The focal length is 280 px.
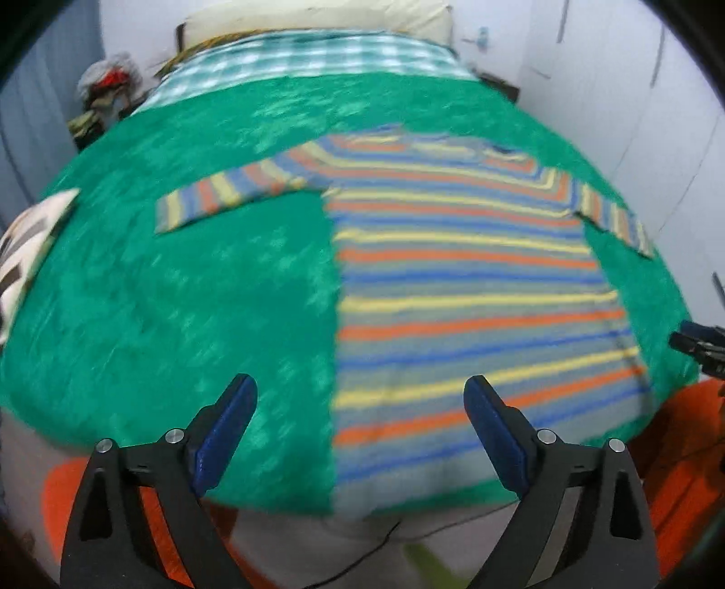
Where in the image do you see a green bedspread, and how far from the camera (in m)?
(190,290), 0.244 m

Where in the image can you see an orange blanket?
[680, 444]

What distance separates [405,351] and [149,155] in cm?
67.6

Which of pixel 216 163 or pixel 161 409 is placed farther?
pixel 216 163

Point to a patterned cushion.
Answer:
(27,244)

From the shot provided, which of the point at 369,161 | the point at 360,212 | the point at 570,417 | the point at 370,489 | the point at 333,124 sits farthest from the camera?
the point at 333,124

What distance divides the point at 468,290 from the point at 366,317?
10.4 centimetres

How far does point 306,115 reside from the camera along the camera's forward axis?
1.631 feet

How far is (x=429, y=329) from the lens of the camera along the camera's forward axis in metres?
0.23

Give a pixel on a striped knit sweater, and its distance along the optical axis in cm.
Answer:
[466, 290], 25.4 cm

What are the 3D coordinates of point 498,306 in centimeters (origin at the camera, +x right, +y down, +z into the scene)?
(13.3, 0.6, 24.5)

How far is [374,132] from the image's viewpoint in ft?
1.41

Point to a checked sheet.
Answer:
(307, 55)

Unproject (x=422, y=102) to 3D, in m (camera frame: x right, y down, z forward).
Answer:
(0.167, -0.524, 0.592)

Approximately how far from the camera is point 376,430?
0.601ft

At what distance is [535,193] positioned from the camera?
0.37 metres

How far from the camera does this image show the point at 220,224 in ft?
0.98

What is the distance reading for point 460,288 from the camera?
25.6 cm

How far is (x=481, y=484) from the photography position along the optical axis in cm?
15.9

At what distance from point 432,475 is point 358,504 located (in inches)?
2.16

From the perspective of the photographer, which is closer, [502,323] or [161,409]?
[161,409]

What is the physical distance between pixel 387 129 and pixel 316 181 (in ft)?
0.66
